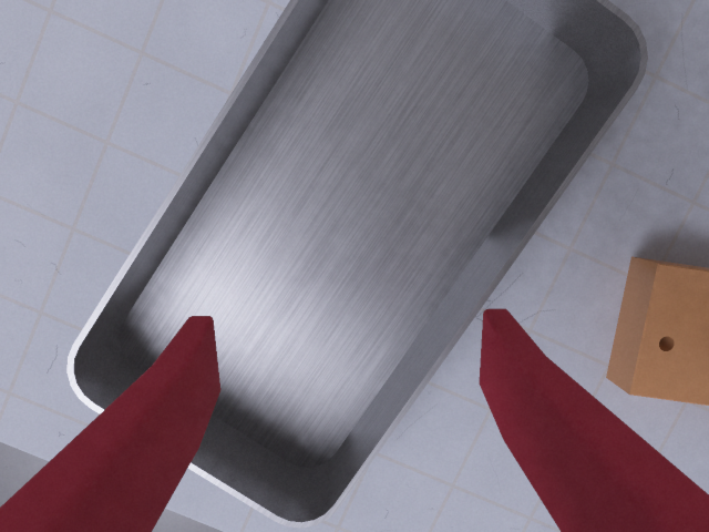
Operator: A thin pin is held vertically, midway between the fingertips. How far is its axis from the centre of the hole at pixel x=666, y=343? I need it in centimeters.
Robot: 11.1
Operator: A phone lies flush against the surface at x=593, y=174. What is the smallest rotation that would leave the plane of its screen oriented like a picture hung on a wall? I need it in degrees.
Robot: 90
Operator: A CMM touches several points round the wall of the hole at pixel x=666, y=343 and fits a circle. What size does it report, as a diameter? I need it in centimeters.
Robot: 0.5
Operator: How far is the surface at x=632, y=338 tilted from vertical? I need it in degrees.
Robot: 0
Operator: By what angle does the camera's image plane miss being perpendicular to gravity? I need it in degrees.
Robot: 8
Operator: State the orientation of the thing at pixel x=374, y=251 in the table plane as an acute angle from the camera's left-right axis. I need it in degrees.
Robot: 56
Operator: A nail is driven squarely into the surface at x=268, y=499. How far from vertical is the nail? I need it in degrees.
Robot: 90
